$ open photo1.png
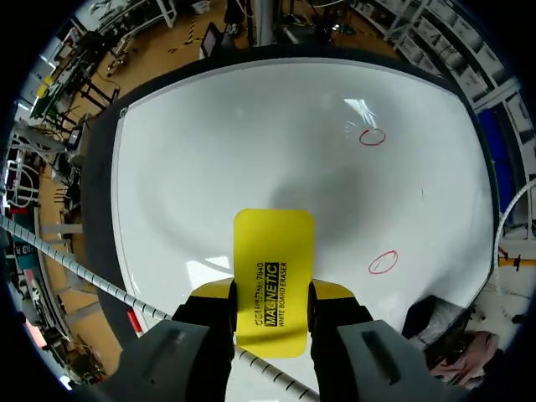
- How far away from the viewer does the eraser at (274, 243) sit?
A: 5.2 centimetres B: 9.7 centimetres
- B: 9.7 centimetres
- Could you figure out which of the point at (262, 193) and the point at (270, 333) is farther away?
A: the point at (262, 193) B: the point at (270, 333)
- A: the point at (262, 193)
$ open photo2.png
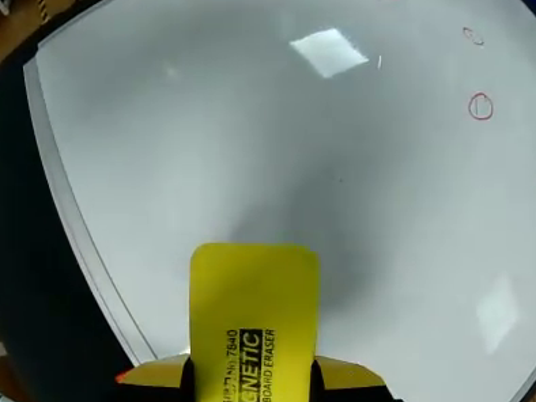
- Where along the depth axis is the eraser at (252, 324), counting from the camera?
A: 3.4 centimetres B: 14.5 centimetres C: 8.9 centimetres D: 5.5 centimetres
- C: 8.9 centimetres
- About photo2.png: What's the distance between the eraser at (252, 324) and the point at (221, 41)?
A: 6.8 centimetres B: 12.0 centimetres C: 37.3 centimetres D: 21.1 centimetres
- D: 21.1 centimetres
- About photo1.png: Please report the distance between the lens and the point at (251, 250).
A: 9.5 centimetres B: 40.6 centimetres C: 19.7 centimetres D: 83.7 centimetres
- A: 9.5 centimetres
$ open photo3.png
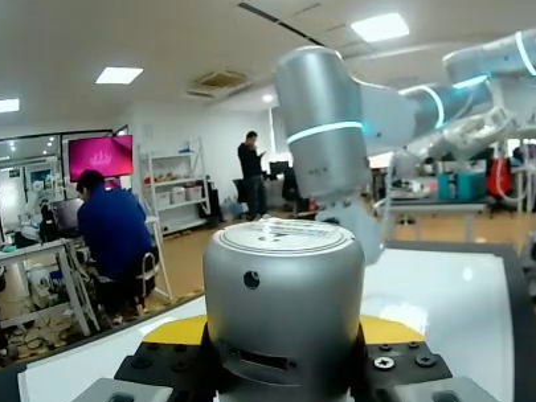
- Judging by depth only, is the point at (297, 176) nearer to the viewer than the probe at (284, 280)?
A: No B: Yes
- A: No
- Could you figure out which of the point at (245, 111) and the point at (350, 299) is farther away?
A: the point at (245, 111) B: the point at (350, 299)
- A: the point at (245, 111)
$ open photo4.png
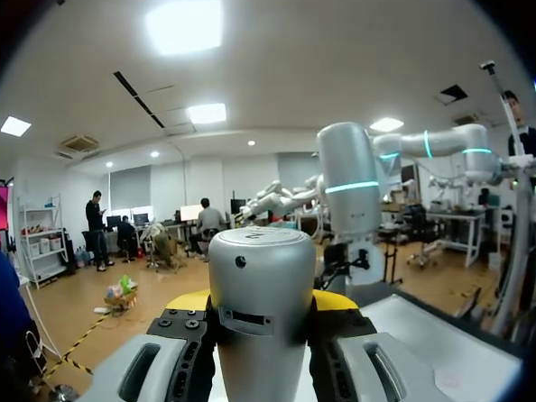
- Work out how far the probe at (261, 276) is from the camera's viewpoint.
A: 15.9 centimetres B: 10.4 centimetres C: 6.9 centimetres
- C: 6.9 centimetres
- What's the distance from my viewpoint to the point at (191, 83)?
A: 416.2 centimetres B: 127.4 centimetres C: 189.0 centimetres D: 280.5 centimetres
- C: 189.0 centimetres
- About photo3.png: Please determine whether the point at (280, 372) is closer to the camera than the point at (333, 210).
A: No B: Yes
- B: Yes
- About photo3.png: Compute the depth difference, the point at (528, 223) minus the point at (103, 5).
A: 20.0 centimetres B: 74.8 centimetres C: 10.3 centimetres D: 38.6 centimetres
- B: 74.8 centimetres
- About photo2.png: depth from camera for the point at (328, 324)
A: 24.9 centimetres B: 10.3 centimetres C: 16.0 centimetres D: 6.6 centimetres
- C: 16.0 centimetres
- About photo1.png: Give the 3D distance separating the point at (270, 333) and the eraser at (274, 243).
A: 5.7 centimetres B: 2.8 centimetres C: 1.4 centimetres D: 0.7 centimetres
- A: 5.7 centimetres
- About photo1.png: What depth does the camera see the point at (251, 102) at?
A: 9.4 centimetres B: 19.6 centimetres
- B: 19.6 centimetres
